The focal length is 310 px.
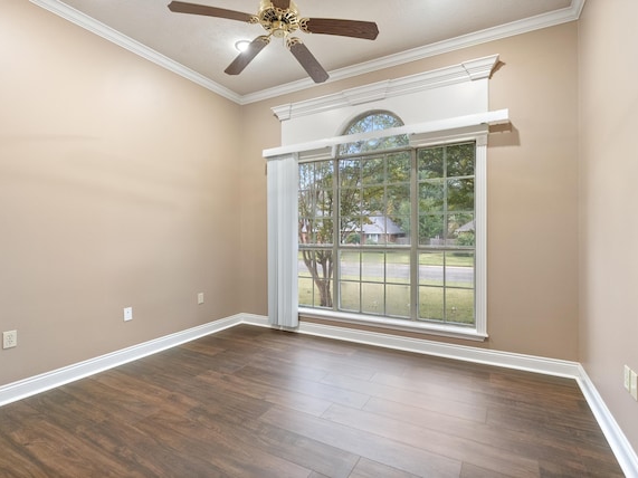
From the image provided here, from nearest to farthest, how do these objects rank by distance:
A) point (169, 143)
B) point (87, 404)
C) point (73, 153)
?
point (87, 404), point (73, 153), point (169, 143)

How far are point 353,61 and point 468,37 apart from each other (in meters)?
1.09

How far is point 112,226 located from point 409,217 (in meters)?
2.79

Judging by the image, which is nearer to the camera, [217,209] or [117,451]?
[117,451]

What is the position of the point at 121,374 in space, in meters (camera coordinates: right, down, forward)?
(-1.65, 1.14, 2.65)

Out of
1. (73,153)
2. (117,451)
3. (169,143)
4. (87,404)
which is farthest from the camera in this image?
(169,143)

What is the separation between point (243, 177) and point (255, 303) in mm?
1659

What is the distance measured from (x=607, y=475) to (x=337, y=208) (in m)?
2.86

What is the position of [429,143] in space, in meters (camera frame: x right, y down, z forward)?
(1.06, -0.91, 2.89)

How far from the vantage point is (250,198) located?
4.04 meters

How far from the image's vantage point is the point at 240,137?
4.08m

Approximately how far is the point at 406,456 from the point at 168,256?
2820mm

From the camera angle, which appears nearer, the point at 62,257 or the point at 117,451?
the point at 117,451

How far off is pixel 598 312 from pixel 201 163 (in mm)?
3845

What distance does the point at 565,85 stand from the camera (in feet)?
7.74

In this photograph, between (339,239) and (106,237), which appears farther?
(339,239)

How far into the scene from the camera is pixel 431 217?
3.01m

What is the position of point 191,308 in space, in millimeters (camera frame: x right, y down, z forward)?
(-1422, 784, 3522)

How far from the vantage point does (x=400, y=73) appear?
3047mm

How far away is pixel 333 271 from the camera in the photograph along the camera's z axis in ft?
11.8

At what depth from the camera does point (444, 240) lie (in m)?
2.96

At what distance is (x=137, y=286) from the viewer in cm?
303

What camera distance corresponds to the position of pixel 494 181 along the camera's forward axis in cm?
263
